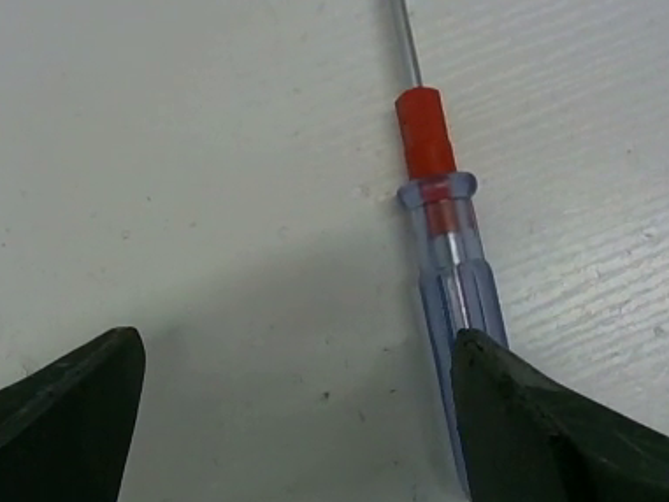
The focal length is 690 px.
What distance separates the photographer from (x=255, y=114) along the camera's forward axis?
19.2 cm

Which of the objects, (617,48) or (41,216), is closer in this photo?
(617,48)

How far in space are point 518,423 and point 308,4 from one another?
13.7 centimetres

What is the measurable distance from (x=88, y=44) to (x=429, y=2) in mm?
100

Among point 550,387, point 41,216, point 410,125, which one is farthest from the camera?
point 41,216

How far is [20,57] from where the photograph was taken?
20.6 centimetres

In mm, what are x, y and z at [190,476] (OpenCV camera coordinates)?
(-39, 61, 184)

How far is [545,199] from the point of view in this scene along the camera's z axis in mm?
177

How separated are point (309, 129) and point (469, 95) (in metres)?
0.043

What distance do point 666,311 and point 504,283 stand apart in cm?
3.9

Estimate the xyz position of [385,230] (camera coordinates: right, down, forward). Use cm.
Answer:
(1.3, -0.5, 18.2)

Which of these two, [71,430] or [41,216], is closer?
[71,430]

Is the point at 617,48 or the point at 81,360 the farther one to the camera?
the point at 617,48

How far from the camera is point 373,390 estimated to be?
179 millimetres

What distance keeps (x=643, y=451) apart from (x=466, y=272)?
0.087 meters

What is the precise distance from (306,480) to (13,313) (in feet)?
0.322

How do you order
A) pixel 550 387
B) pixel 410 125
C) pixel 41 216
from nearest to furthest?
1. pixel 550 387
2. pixel 410 125
3. pixel 41 216

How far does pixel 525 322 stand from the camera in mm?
174

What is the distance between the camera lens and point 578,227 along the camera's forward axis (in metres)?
0.175

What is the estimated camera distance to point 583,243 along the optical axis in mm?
174

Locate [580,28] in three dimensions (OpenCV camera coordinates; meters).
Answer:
(0.064, -0.058, 0.180)

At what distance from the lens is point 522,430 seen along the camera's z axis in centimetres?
9.6

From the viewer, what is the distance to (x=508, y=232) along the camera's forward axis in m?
0.178
